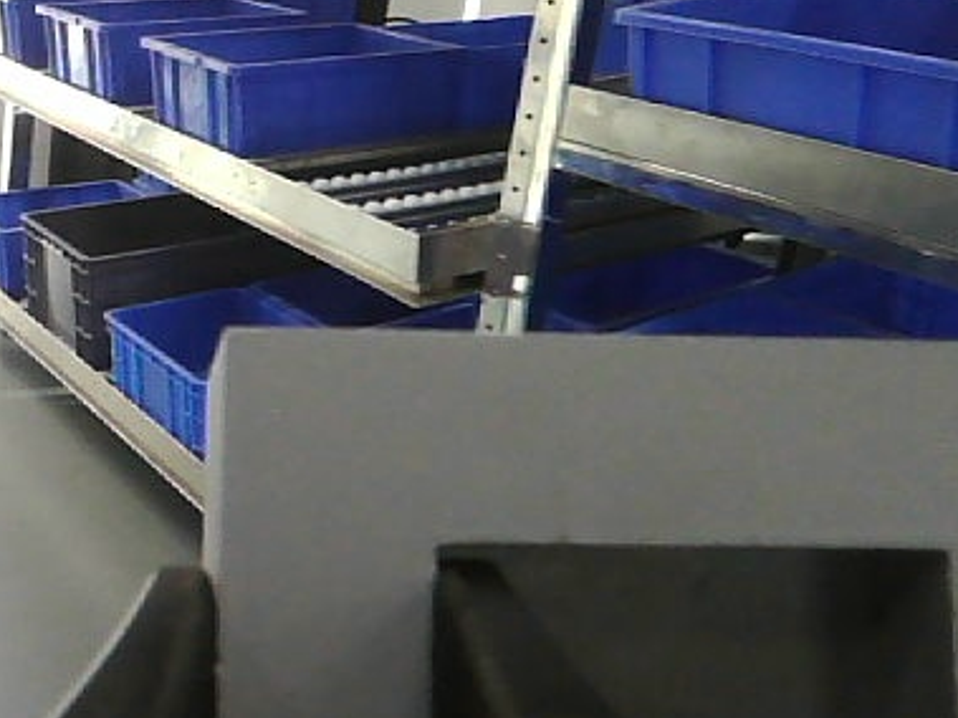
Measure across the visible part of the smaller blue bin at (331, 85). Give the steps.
Real span ≈ 54.0 cm
Opposite edges: (154, 100), (459, 75)
Span in pixels = √((459 − 154)² + (100 − 75)²) = 306 px
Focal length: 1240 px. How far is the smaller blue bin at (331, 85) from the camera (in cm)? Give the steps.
Depth = focal length × real span / span in pixels = 1240 × 54.0 / 306 = 218.8 cm
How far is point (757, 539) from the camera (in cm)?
10.7
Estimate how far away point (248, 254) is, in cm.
265.3
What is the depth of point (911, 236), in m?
1.207
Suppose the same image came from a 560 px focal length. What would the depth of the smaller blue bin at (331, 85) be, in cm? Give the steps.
Depth = focal length × real span / span in pixels = 560 × 54.0 / 306 = 98.8 cm
